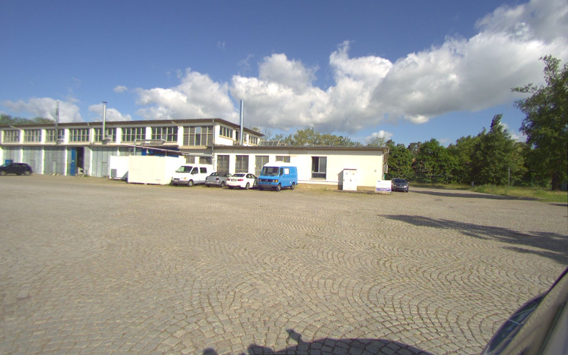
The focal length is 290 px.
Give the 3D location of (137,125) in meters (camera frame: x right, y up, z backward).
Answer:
(-18.52, 6.12, -38.18)

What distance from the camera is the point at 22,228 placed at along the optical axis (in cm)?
674

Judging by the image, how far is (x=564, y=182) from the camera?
132ft

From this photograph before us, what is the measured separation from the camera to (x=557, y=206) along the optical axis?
18339 millimetres

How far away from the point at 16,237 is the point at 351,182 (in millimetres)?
25427

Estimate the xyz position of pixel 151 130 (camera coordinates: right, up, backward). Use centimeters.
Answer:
(-1657, 541, -3766)

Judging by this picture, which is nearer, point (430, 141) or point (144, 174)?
point (144, 174)

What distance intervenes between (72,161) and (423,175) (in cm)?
7077

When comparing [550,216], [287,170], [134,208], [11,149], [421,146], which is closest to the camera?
[134,208]

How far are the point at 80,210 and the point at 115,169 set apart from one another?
26318 millimetres

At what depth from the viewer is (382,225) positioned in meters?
9.64

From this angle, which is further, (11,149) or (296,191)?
(11,149)

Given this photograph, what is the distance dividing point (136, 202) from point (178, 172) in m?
15.2

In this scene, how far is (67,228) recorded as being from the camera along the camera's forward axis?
6.86m

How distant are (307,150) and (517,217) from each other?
62.8 feet

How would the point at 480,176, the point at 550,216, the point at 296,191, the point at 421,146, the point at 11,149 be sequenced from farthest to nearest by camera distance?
the point at 421,146 → the point at 480,176 → the point at 11,149 → the point at 296,191 → the point at 550,216

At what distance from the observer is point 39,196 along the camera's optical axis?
13.6 m

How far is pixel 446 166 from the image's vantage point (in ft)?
226

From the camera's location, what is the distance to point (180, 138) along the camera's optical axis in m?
35.9

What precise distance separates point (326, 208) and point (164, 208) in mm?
6875

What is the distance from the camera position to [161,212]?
9.86 m

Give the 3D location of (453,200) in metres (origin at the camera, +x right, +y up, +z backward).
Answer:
(12.40, -1.83, -21.08)

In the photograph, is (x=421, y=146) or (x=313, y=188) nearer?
(x=313, y=188)
